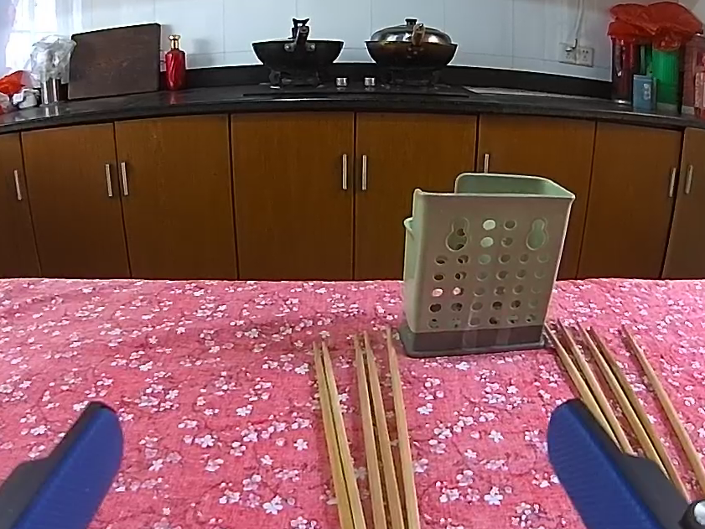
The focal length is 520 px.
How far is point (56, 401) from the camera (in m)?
0.352
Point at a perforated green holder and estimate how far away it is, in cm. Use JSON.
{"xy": [487, 242], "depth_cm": 39.7}
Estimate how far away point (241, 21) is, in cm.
190.6
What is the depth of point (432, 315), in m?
0.421
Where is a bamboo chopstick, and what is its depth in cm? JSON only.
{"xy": [655, 382], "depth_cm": 36.9}
